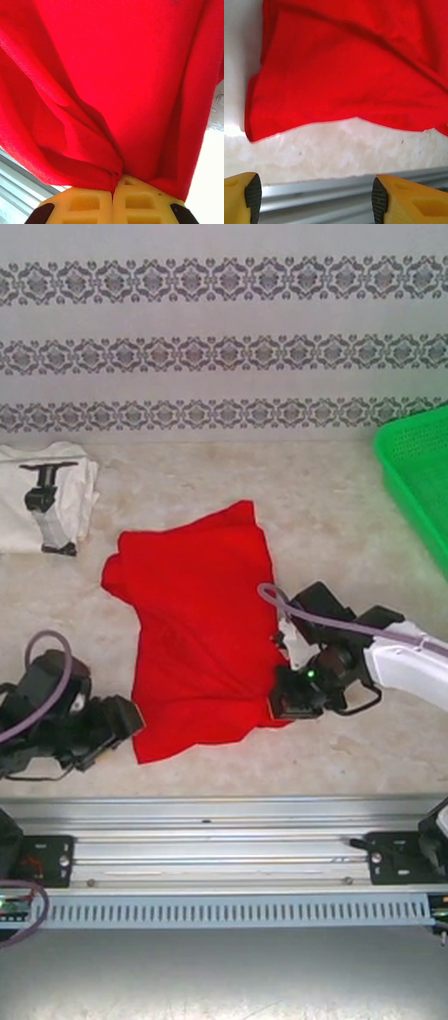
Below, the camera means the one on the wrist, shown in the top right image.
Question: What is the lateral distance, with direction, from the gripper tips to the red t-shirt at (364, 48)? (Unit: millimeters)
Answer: 39 millimeters right

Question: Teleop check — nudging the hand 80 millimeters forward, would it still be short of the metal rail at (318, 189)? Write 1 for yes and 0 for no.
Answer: 1

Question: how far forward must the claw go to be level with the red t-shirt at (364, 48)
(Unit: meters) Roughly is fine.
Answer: 0.12 meters

